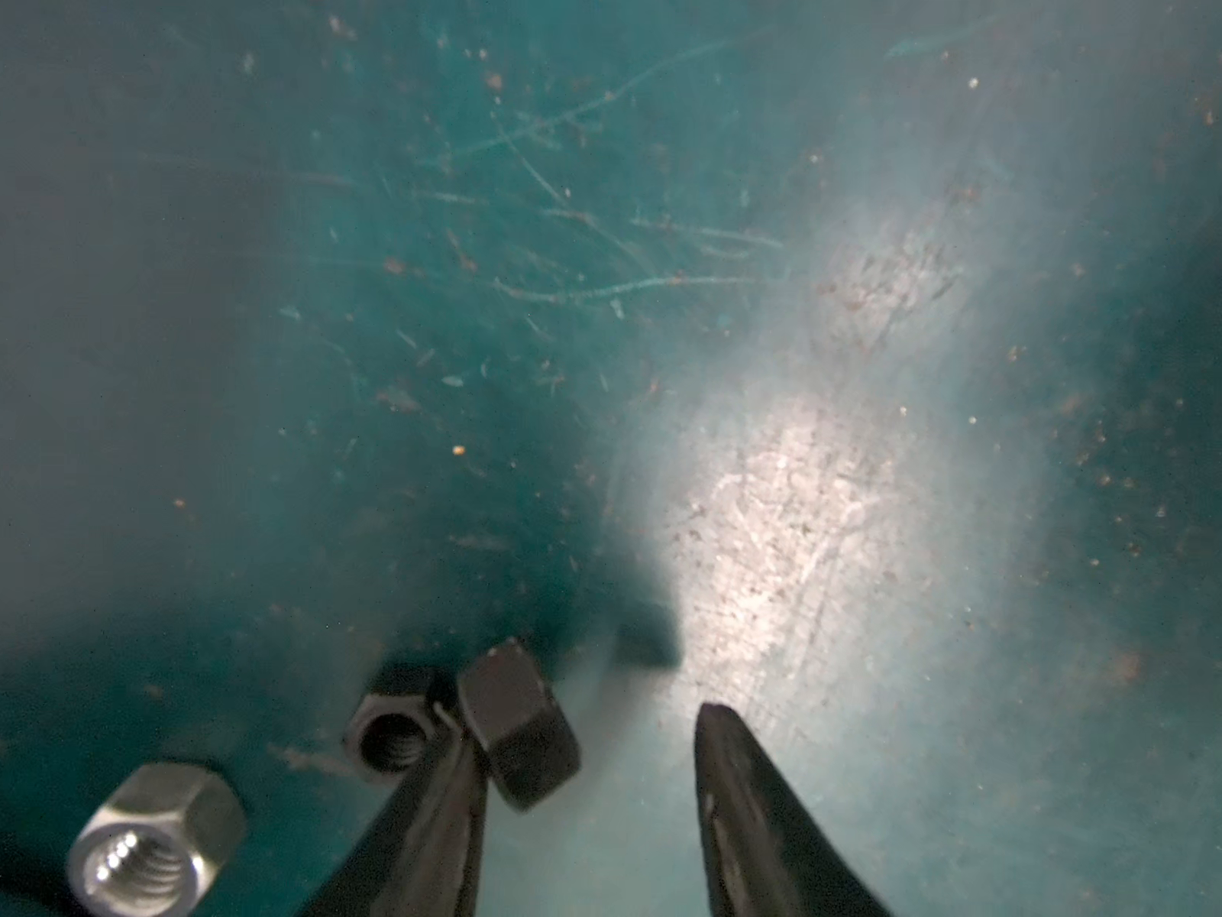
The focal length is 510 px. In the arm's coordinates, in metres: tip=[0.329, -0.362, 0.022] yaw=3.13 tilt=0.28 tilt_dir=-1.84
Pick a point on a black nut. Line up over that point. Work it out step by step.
Black nut: pixel (507, 704)
Going straight down, the gripper lands at: (591, 702)
Error right in the image ≈ -0.015 m
Error up in the image ≈ 0.010 m
Image right, in the arm's axes = (cos(yaw), sin(yaw)) = (cos(3.13), sin(3.13)) = (-1.000, 0.012)
Image up, in the arm's axes = (-sin(yaw), cos(yaw)) = (-0.012, -1.000)
Move = error right * image right + error up * image up = -0.015 * (-1.000, 0.012) + 0.010 * (-0.012, -1.000) = (0.015, -0.010) m
Target = tip + move = (0.329, -0.362) + (0.015, -0.010) = (0.344, -0.372) m
Length of the move = sqrt(0.015^2 + (-0.010)^2) = 0.018 m
Lined up to begin with (within 0.02 m)? 0.018 < 0.02, so yes
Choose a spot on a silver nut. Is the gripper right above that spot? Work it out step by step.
Silver nut: pixel (151, 851)
Going straight down, the gripper lands at: (591, 702)
Error right in the image ≈ -0.085 m
Error up in the image ≈ -0.022 m
Image right, in the arm's axes = (cos(yaw), sin(yaw)) = (cos(3.13), sin(3.13)) = (-1.000, 0.012)
Image up, in the arm's axes = (-sin(yaw), cos(yaw)) = (-0.012, -1.000)
Move = error right * image right + error up * image up = -0.085 * (-1.000, 0.012) + (-0.022) * (-0.012, -1.000) = (0.085, 0.021) m
Target = tip + move = (0.329, -0.362) + (0.085, 0.021) = (0.414, -0.341) m
Length of the move = sqrt(0.085^2 + 0.021^2) = 0.088 m
Lined up (within 0.02 m)? 0.088 >= 0.02, so no
